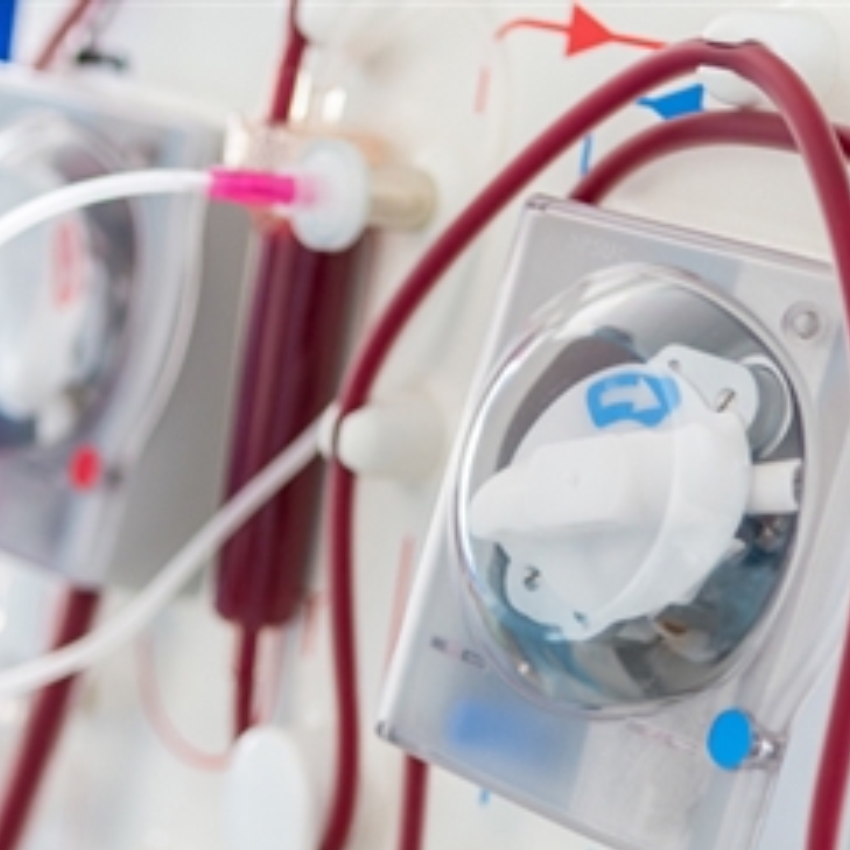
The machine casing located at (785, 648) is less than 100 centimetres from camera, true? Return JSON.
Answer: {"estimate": true}
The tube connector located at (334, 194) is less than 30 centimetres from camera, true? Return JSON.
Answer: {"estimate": false}
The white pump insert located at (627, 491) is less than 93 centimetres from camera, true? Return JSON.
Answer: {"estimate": true}
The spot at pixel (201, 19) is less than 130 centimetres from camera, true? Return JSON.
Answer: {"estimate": true}
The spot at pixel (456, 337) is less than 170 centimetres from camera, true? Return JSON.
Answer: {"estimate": true}
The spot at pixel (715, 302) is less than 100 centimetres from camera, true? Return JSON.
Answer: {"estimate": true}
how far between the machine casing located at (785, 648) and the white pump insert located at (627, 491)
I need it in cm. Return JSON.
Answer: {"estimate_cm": 5}
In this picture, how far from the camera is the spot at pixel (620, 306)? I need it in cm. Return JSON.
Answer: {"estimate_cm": 64}
